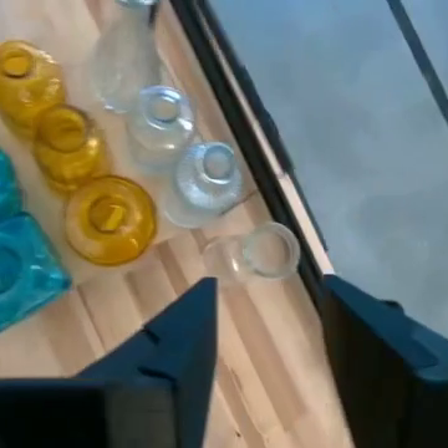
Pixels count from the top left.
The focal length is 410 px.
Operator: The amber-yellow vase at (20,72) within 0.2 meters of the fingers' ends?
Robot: No
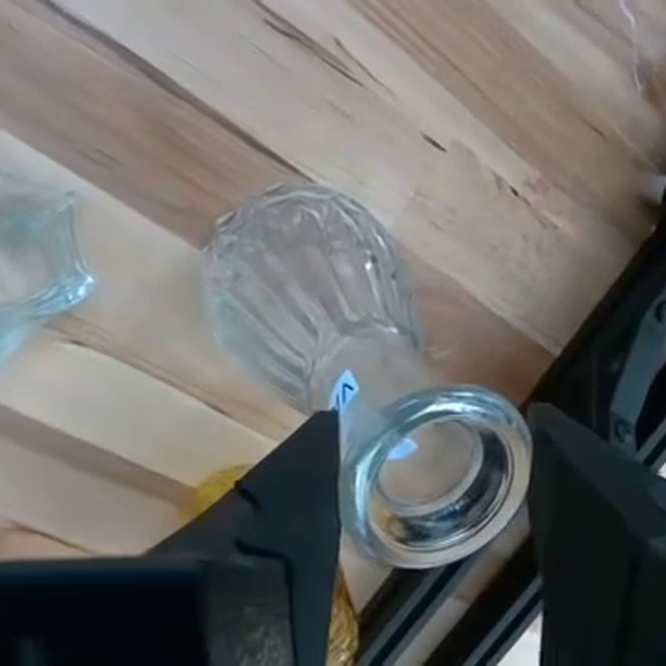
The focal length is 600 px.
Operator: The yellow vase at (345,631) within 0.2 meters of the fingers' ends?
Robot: Yes
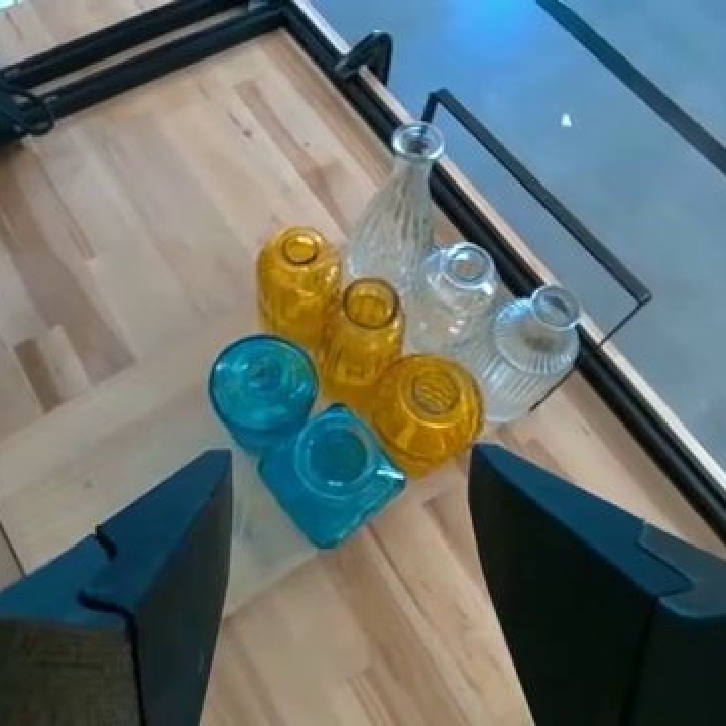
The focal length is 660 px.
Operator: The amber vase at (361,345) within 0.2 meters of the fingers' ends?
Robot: No
